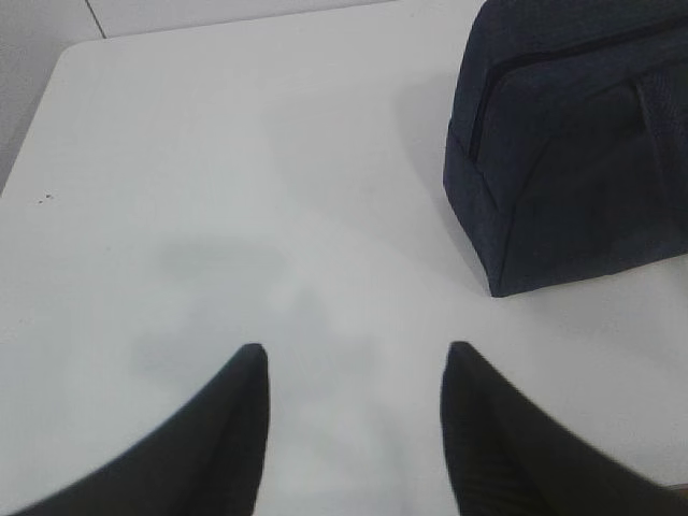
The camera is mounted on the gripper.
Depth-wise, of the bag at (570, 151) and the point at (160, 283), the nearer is the bag at (570, 151).
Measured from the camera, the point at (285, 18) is 54.6 centimetres away.
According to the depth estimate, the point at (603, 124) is 22.2 centimetres from the camera.
